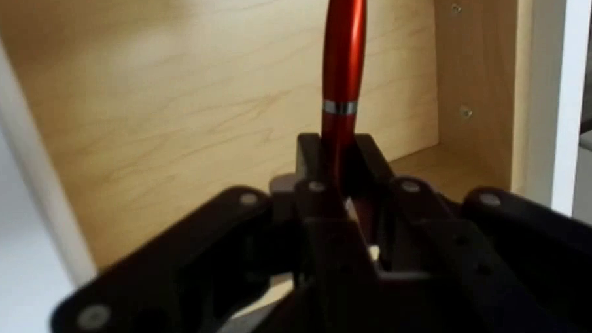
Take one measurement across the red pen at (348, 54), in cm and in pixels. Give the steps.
True size ≈ 1.3 cm
Edges: (324, 53), (363, 56)
Apparent size = √((363 − 324)² + (56 − 53)²) = 39 px
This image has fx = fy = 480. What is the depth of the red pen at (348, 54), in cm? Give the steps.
Distance from the camera = focal length × true size ÷ apparent size = 480 × 1.3 ÷ 39 = 16.0 cm
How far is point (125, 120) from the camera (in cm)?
33.3
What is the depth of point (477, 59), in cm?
34.4
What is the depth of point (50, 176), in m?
0.19
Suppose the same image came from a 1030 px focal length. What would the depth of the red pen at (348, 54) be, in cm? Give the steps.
Distance from the camera = focal length × true size ÷ apparent size = 1030 × 1.3 ÷ 39 = 34.3 cm
